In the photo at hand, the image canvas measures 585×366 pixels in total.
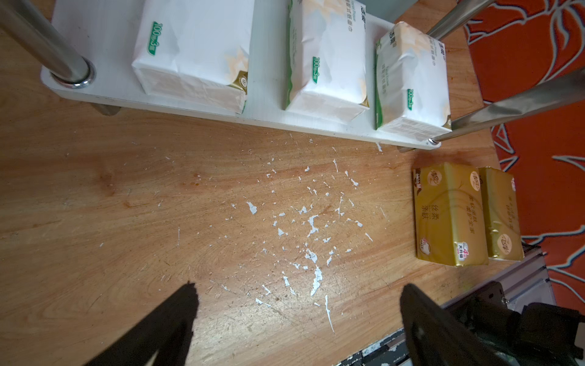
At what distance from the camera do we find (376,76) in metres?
0.32

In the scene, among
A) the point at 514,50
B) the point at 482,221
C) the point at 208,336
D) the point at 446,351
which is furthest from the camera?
the point at 514,50

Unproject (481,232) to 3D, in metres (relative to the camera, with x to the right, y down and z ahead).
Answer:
(0.307, 0.085, 0.336)

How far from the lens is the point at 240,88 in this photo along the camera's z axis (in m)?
0.18

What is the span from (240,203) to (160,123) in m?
0.14

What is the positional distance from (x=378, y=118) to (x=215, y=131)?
23.0cm

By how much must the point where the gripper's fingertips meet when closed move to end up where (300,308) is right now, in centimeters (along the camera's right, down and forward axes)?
(0.8, 12.2, 19.2)

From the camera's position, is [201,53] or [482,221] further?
[482,221]

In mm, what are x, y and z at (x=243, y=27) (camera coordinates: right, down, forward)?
(-48, -131, 191)

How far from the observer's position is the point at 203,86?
0.18 metres

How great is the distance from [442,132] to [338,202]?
0.573 ft

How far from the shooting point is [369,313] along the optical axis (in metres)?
0.33

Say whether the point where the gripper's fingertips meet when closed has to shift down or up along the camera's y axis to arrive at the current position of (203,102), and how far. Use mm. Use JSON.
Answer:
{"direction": "up", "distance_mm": 122}

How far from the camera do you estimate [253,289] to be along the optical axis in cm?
27.0

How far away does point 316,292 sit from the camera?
299 mm

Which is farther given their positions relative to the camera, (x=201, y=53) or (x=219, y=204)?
(x=219, y=204)

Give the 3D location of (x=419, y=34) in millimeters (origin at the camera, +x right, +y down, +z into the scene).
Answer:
(170, -183, 281)

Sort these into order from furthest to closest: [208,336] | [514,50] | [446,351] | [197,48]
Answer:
[514,50]
[208,336]
[197,48]
[446,351]

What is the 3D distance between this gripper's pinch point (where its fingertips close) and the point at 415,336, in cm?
5.1

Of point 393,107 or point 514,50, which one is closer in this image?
point 393,107

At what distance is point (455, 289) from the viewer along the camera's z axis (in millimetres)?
399

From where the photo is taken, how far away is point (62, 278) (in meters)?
0.21

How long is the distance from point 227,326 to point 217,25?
306 mm

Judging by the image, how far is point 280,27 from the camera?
0.878 feet

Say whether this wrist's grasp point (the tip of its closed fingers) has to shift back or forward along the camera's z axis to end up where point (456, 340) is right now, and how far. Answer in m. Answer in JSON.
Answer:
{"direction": "back", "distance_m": 0.032}

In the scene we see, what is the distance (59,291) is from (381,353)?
41.9cm

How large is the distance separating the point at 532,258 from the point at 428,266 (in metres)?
0.38
